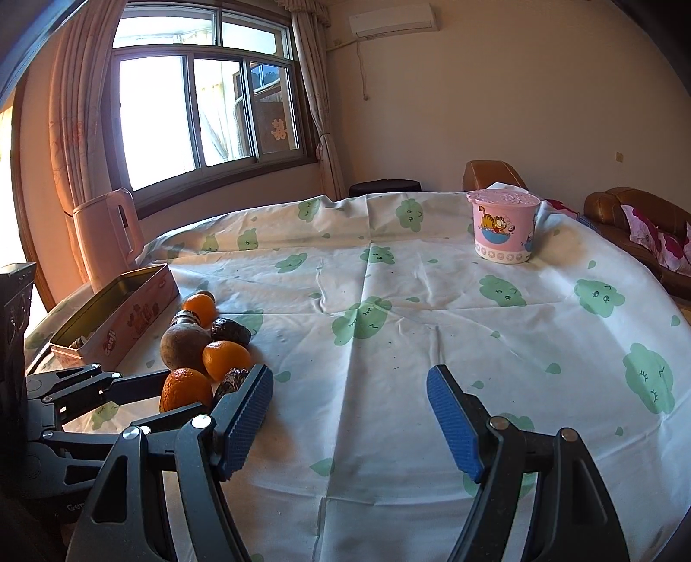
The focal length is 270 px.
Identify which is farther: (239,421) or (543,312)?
(543,312)

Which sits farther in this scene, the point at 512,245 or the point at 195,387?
the point at 512,245

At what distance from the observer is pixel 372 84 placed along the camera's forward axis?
1.89m

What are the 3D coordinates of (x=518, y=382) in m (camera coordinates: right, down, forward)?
(0.118, 0.059, 0.149)

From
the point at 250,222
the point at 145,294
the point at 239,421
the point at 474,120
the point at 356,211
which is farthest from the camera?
the point at 474,120

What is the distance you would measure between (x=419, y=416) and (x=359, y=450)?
42 millimetres

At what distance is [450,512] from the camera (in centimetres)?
9.0

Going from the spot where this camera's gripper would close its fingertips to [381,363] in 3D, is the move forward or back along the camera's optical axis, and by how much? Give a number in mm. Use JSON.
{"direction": "forward", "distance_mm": 59}

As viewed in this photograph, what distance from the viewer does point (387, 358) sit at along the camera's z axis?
7.56 inches

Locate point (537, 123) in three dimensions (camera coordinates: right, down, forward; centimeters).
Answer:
(161.0, -148.5, 145.7)

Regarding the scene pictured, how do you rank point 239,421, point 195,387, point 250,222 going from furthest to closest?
1. point 250,222
2. point 195,387
3. point 239,421

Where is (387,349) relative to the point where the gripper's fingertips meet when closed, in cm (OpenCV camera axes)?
(2.9, 0.3, 7.0)

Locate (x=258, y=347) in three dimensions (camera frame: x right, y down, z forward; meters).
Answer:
(-0.079, 0.044, 0.220)

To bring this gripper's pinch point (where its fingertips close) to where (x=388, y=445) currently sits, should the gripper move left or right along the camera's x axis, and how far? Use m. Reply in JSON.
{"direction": "right", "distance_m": 0.022}

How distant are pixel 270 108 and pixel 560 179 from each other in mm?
2587

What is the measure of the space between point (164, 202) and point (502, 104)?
258.5 centimetres

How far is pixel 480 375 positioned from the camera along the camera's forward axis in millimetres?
164

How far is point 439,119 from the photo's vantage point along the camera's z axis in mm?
1849

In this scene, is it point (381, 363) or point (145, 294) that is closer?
point (381, 363)

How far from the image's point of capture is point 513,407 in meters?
0.14

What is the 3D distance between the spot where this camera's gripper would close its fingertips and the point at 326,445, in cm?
4.9

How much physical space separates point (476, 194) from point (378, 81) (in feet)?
7.96

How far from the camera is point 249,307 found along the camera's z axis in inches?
11.09

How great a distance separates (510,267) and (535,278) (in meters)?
0.04

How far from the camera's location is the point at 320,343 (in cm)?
21.5

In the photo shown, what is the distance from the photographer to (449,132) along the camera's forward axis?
73.90 inches

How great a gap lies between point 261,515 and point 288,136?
8.314 ft
